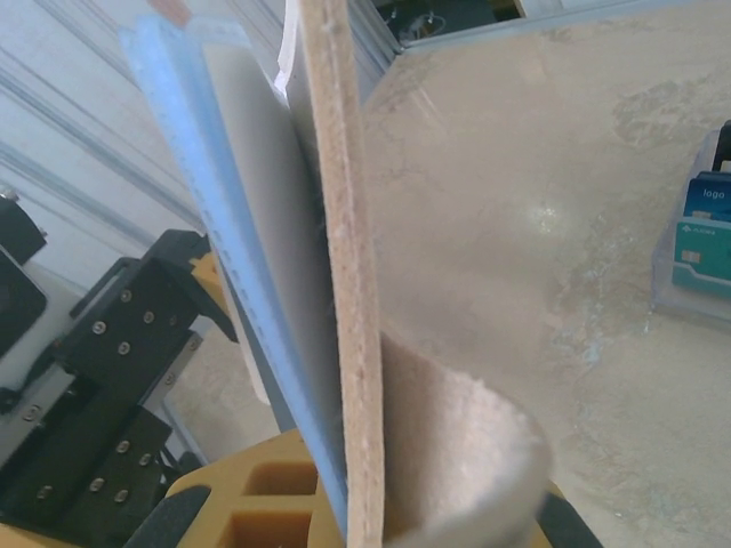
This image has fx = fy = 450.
Q1. From where this photo was taken, how far away is the spot at (135,411)? Reply in plain English.
A1. The camera is separated from the spot at (135,411) by 196 mm.

Q2. From where this photo was taken, how far away is the spot at (202,446)? Reply in plain English.
A2. The camera is separated from the spot at (202,446) by 578 mm.

Q3. From where this photo was taken, how far away is the spot at (243,515)? Reply in plain English.
A3. The camera is separated from the spot at (243,515) by 59 mm.

Q4. From where this photo was taken, how far away is the spot at (480,359)? Reply in plain English.
A4. The camera is separated from the spot at (480,359) by 404 mm.

Q5. From where this photo was taken, how far away is the spot at (433,209)? Reply in plain English.
A5. The camera is separated from the spot at (433,209) by 546 mm.

